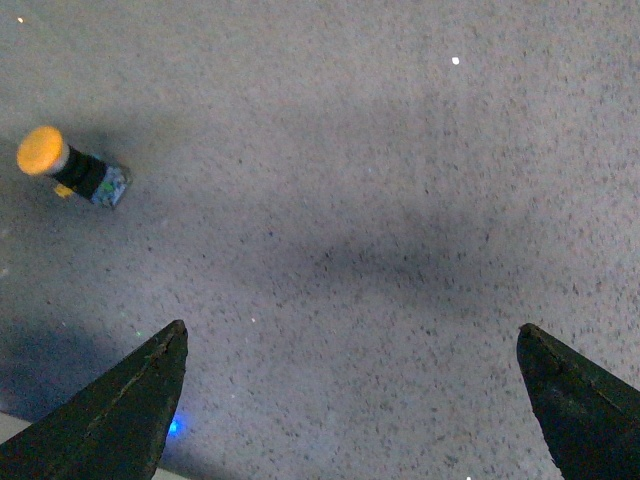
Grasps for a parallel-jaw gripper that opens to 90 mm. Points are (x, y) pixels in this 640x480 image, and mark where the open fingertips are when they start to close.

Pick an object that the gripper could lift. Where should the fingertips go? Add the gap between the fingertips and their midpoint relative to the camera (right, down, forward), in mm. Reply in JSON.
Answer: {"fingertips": [[59, 201], [74, 138]], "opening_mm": 57, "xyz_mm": [-201, -60, 313]}

